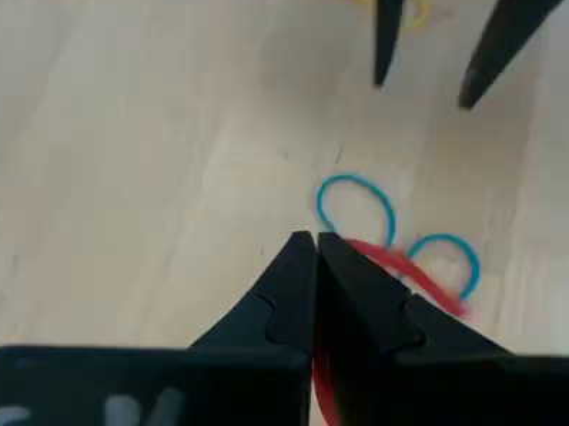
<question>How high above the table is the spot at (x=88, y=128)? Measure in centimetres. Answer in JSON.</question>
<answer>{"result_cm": 0.0}</answer>
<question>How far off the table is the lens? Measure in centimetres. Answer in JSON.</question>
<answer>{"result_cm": 20.4}</answer>
